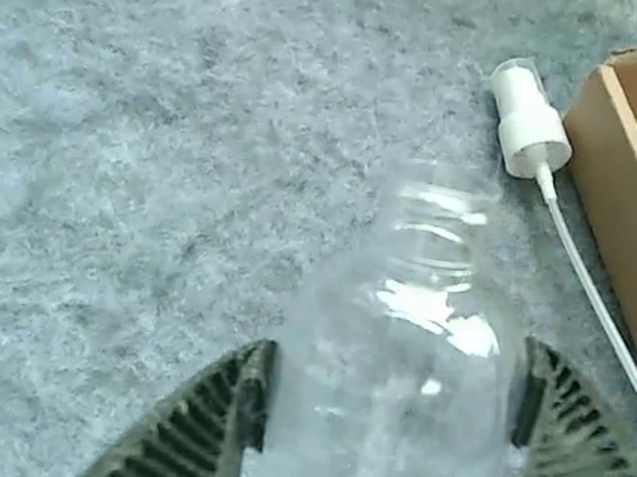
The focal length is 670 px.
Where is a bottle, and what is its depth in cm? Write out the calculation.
Location: (399, 376)
Endpoints: (278, 364), (507, 403)
Size in pixels = sqrt((507 - 278)**2 + (403 - 364)**2) = 232 px
Physical size ~ 4.4 cm
Depth = focal length * physical size / size in pixels = 670 * 4.4 / 232 = 12.7 cm
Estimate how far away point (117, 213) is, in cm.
21.9
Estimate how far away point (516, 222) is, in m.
0.235
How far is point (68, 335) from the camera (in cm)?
20.0
